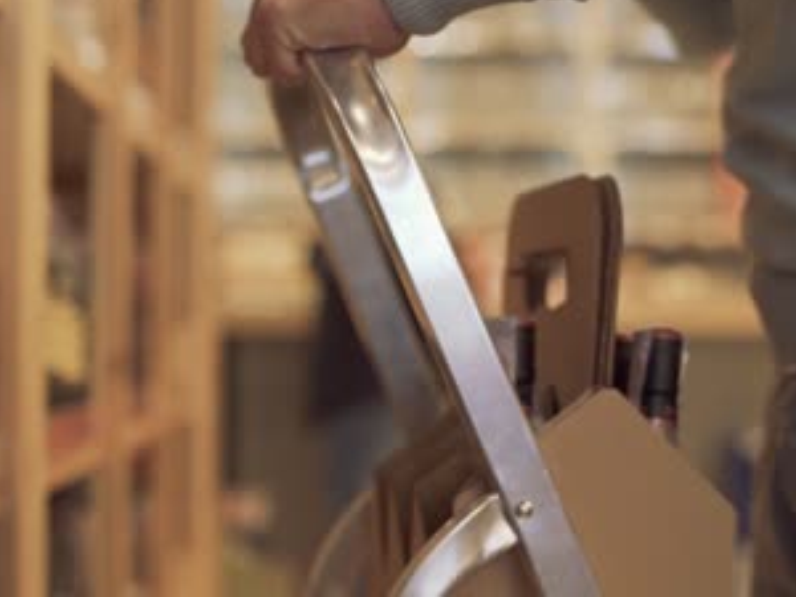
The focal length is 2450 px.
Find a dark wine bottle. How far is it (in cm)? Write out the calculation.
Position in the image: (659, 378)
Edges: (656, 330), (672, 444)
Size in pixels = sqrt((672 - 656)^2 + (444 - 330)^2) = 115 px
Physical size ≈ 7.5 cm
Distance = focal length * physical size / size in pixels = 2450 * 7.5 / 115 = 159.8 cm
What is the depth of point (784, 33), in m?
1.633
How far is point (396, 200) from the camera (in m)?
1.471
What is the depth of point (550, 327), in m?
1.661
